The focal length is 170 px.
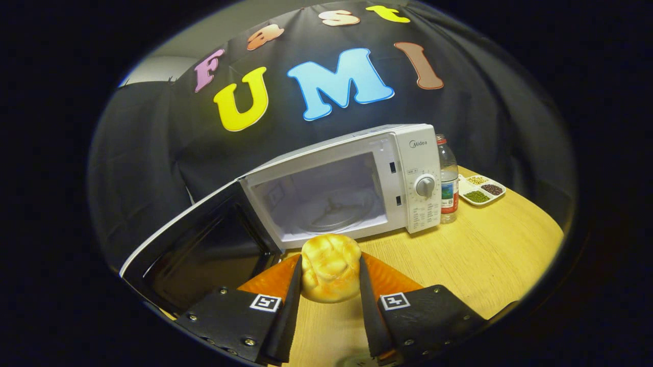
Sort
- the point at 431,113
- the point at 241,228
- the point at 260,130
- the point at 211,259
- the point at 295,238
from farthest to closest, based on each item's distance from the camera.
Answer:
the point at 260,130
the point at 431,113
the point at 295,238
the point at 241,228
the point at 211,259

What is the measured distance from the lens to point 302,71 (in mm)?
482

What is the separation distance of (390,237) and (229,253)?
0.32 metres

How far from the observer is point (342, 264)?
0.12 metres

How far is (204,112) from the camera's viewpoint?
58.5 centimetres

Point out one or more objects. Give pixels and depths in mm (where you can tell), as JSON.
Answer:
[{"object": "golden bread roll", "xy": [331, 267], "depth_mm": 114}, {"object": "white microwave", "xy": [413, 178], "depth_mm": 261}, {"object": "white divided tray", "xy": [482, 190]}, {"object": "glass turntable", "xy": [334, 212]}, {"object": "water bottle", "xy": [448, 178]}, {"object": "wooden table", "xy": [484, 259]}]

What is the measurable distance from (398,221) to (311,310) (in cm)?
25.7

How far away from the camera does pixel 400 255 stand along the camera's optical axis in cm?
28.3

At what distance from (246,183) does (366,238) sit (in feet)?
0.94

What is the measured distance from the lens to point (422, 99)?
46.7 centimetres

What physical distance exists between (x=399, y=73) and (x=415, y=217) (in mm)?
583

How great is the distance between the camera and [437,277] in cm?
19.9

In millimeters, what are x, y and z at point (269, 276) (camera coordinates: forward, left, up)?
(96, 43, -69)

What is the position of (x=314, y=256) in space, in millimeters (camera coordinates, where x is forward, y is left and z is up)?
(125, 14, -61)

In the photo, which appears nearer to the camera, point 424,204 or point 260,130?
point 424,204

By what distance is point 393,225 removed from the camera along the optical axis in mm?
324

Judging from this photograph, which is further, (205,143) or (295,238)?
(205,143)

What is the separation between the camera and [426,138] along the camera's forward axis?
0.23m
